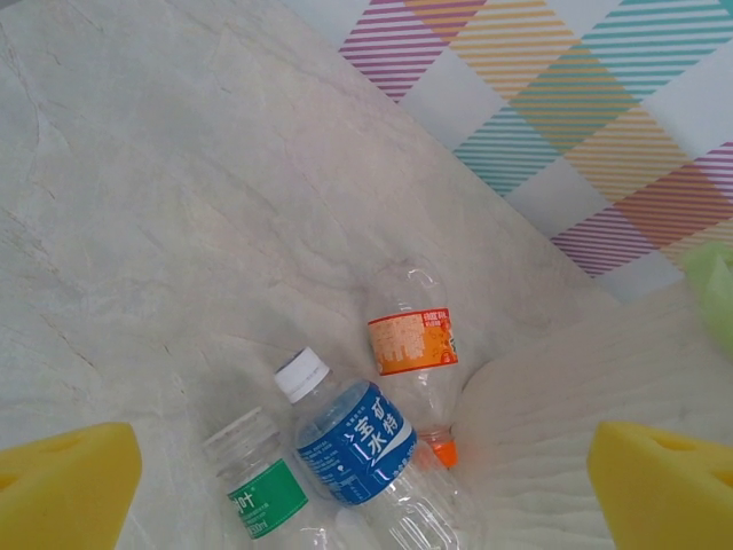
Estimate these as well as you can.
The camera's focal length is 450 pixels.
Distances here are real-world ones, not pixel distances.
Distance (the spot at (407, 477), the spot at (385, 458)) ... 1.9 cm
Distance (the spot at (451, 277), the spot at (624, 440)) ... 36.1 cm
Distance (the spot at (283, 319), the spot at (647, 272)) ... 48.9 cm
z offset the spot at (647, 272) from the spot at (624, 440) ... 48.7 cm
farther from lens, the spot at (407, 477) or the spot at (451, 277) ... the spot at (451, 277)
sensor-to-spot at (283, 319) distance ... 32.5 cm
